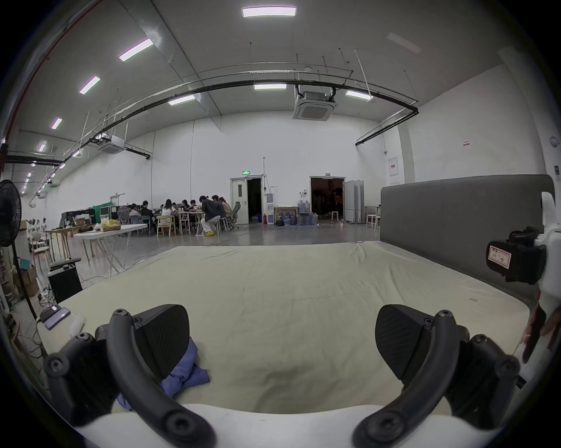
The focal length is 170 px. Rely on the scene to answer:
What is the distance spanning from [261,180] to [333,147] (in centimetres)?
366.1

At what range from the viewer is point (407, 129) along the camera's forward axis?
5.596 meters

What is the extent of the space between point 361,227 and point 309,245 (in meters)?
5.089

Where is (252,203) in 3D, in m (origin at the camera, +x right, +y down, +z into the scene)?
(-1.279, -0.949, 7.370)

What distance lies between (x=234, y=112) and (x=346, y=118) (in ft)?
17.674

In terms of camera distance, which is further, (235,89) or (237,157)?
(237,157)

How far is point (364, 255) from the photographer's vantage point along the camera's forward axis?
1037 mm

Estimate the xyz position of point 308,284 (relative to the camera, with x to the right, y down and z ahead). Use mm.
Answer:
(125, 269, 706)

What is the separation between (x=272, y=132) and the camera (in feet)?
22.020

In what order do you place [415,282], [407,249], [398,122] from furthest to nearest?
1. [398,122]
2. [407,249]
3. [415,282]

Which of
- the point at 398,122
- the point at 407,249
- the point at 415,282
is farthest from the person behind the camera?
the point at 398,122

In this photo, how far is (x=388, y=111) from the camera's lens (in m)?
5.506

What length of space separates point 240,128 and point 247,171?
207.8cm

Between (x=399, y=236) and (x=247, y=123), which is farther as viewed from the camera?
(x=247, y=123)

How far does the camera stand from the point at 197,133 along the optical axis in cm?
648.5

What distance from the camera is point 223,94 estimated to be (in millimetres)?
4881

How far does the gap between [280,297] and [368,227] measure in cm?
579.0

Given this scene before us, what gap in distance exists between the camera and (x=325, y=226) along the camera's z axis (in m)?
6.174

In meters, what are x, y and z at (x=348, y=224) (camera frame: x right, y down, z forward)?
(2.772, -0.003, 6.504)

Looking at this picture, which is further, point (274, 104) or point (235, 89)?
point (274, 104)

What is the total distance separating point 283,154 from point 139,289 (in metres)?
7.211

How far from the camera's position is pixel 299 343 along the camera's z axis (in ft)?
1.196

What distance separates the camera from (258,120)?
21.617 feet
